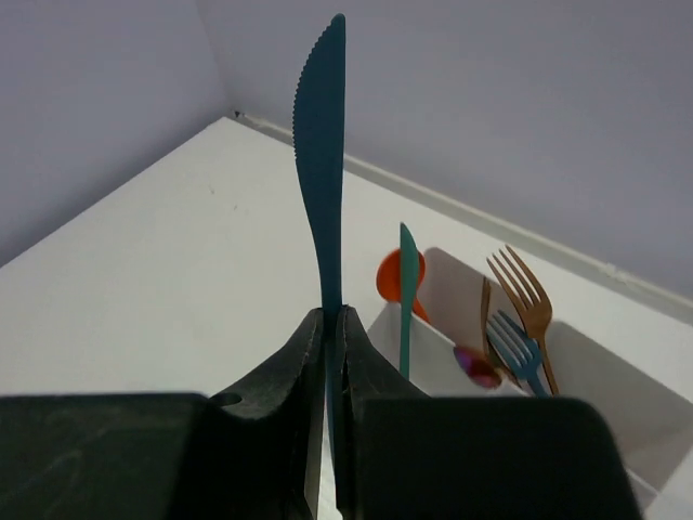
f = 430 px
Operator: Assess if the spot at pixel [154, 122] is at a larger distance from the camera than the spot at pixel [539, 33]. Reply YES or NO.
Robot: YES
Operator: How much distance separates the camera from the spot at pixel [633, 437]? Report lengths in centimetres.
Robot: 25.8
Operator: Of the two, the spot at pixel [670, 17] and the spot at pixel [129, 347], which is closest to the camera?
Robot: spot at pixel [670, 17]
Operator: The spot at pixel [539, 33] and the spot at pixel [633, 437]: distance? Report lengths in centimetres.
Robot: 31.4
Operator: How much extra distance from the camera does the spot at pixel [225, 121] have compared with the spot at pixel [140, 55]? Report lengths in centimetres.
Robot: 11.7
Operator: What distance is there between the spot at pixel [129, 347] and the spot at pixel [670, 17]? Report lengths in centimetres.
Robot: 54.5
